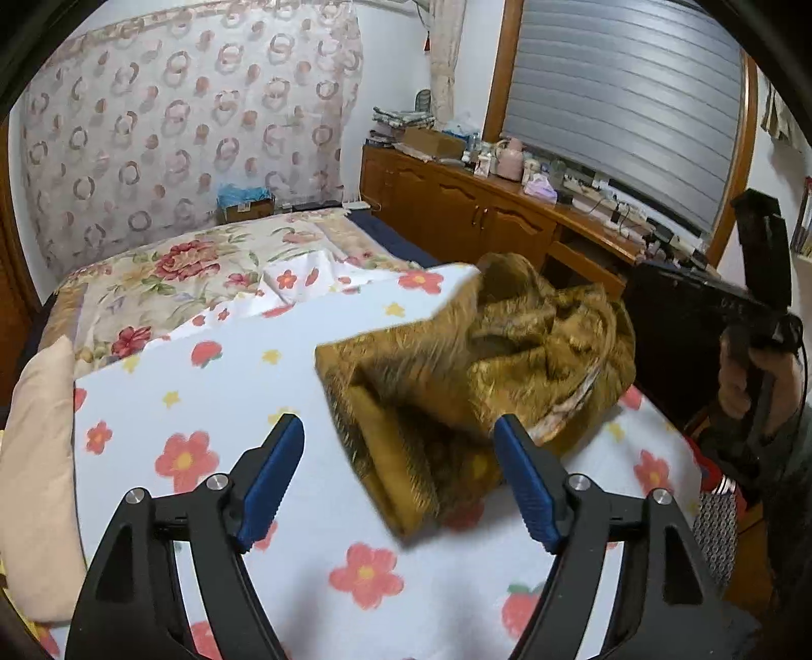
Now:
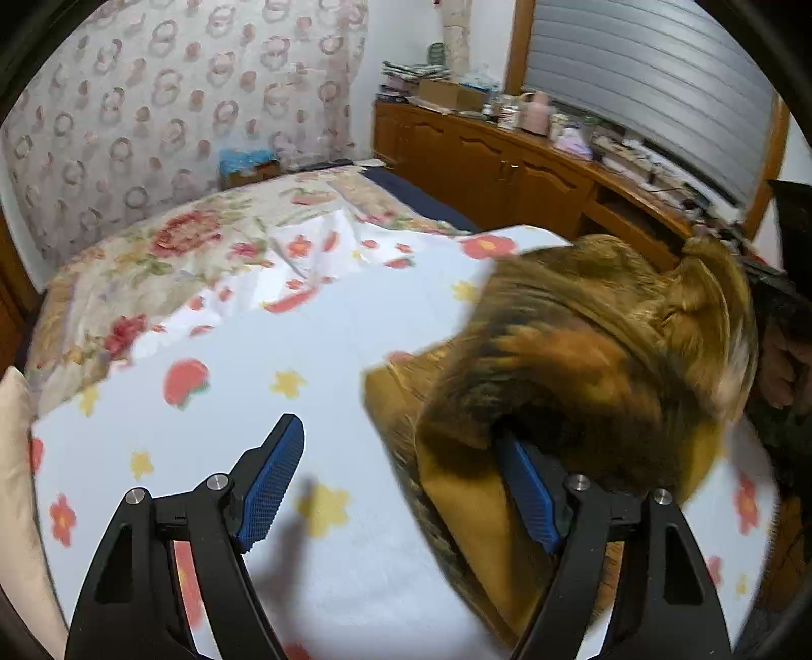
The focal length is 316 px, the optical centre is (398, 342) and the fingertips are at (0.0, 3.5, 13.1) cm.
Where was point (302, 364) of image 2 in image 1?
[281, 348]
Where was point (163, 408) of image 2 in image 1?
[190, 368]
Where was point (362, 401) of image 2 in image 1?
[315, 370]
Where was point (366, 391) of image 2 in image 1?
[316, 360]
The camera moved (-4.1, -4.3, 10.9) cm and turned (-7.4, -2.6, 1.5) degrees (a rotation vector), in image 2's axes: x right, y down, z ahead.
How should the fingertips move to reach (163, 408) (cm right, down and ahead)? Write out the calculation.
In image 1: (190, 368)
Lens distortion: too large to triangulate
Depth: about 14.3 cm
Right of the camera: about -13.7 cm
Down from the camera: about 3.8 cm
Offset = (right, down, depth) - fingertips = (-13.7, 3.8, 14.3) - (0.0, 3.5, 13.1) = (-13.7, 0.3, 1.2) cm
Would the fingertips close on that exact spot? no
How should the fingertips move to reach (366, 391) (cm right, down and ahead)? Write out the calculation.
In image 1: (316, 360)
Lens distortion: small
Without the rotation = (316, 360) rotated by (7.4, 2.6, -1.5) degrees = (331, 321)
Disparity in y = 321 - 391 = -70 px
Pixels from centre = 321 - 342 = -21 px
Depth = (focal length * move down - pixels from centre * move ahead) / disparity = (316 * (-4.3) - (-21) * 10.9) / (-70) = (-1358.8 - (-228.9)) / (-70) = -1129.9 / (-70) = 16.1 cm
Right of the camera = (x - centre x) * depth / focal length = (366 - 398) * 16.1 / 316 = -1.6 cm
Down from the camera = (y - centre y) * depth / focal length = (391 - 342) * 16.1 / 316 = 2.5 cm
Offset = (right, down, depth) - fingertips = (-1.6, 2.5, 16.1) - (0.0, 3.5, 13.1) = (-1.6, -1.0, 3.0) cm
Would the fingertips close on that exact spot? no
